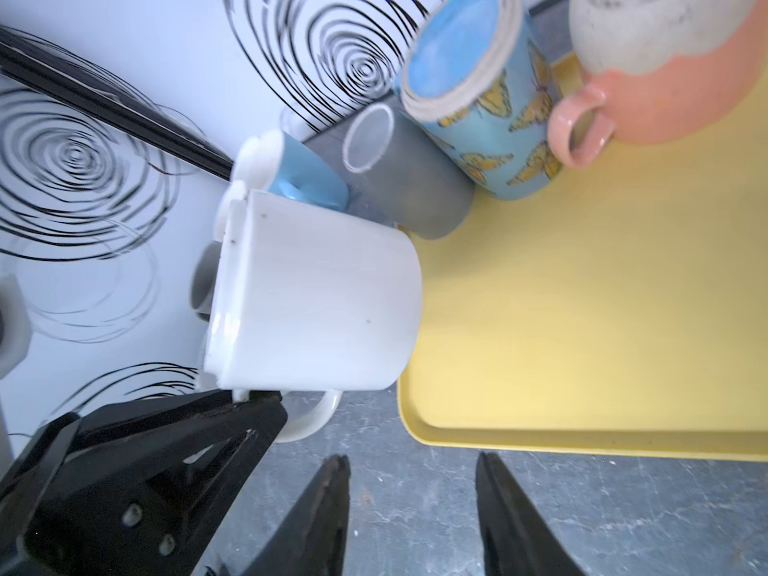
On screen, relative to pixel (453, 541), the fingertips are higher.
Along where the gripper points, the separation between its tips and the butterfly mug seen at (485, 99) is 141 millimeters.
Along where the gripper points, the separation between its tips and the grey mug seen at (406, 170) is 187 millimeters.
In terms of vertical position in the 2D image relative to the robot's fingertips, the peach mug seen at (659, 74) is further up.
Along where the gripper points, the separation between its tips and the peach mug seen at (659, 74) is 129 millimeters.
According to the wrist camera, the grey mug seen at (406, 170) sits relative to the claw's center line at 52 millimeters up.
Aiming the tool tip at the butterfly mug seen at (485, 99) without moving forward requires 43 millimeters right and 94 millimeters up.
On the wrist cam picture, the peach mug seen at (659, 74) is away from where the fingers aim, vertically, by 104 millimeters up.
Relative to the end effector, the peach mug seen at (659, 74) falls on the right.
